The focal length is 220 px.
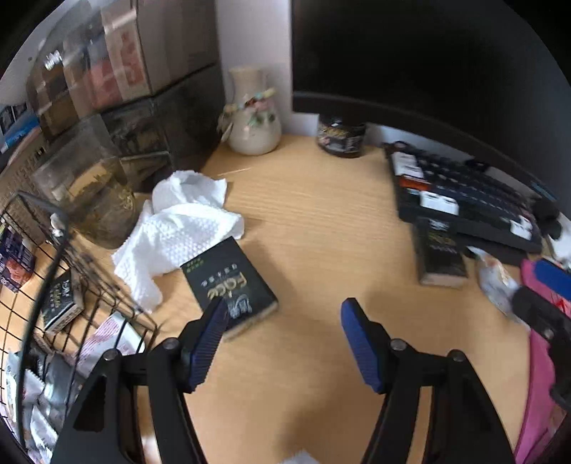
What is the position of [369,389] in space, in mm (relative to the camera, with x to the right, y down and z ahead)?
(58, 99, 115)

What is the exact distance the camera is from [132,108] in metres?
0.132

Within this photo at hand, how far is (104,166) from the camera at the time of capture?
0.451ft

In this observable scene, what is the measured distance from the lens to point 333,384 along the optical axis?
0.120 metres

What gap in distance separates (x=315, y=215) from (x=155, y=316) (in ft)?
0.540

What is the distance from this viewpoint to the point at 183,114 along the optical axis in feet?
0.598

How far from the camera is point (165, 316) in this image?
14.6 centimetres

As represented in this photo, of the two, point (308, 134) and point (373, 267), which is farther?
point (308, 134)

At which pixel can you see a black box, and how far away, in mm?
(228, 284), 141 mm

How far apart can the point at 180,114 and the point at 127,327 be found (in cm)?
20.3

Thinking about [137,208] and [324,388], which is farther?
[137,208]

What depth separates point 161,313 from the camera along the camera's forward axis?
0.481 feet

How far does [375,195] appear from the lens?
216 millimetres

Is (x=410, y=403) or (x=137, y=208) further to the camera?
(x=137, y=208)

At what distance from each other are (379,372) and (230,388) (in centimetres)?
10.3

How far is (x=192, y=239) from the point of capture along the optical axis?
6.54 inches

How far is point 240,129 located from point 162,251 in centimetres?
16.5

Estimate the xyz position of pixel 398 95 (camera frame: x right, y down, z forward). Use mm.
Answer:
(71, -91, 98)
